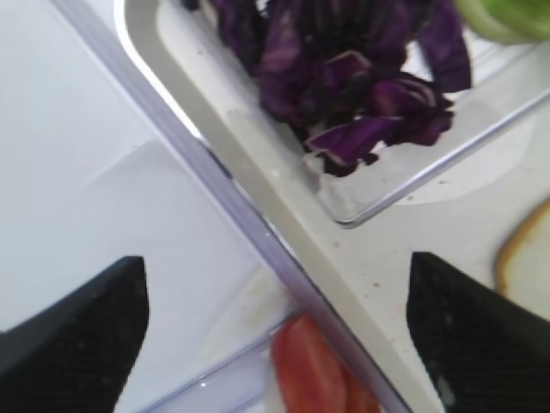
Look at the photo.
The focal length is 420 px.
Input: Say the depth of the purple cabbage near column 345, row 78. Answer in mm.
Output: 183 mm
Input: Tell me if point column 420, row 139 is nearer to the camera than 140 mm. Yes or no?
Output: No
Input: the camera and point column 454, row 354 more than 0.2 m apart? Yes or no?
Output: No
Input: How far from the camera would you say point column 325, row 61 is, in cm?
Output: 18.3 cm
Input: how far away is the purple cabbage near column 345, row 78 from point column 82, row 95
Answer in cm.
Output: 12.8 cm
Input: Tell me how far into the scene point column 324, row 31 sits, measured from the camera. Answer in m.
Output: 0.178 m
